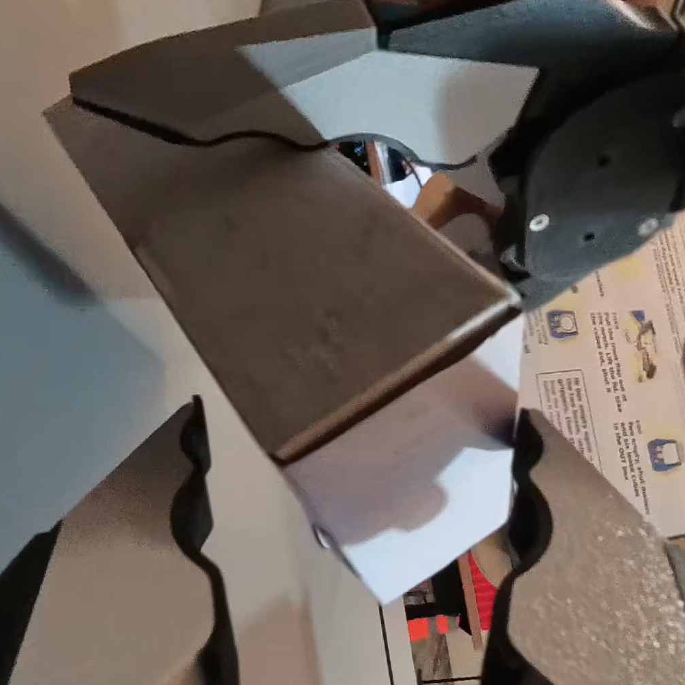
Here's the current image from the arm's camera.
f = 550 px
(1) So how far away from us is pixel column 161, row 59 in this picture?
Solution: 13.2 cm.
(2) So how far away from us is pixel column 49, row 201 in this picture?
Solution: 21.2 cm.
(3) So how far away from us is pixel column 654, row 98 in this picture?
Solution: 15.0 cm.
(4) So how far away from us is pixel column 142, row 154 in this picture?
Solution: 14.7 cm.
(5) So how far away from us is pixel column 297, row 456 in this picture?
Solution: 9.6 cm.
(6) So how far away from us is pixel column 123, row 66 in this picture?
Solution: 13.2 cm.
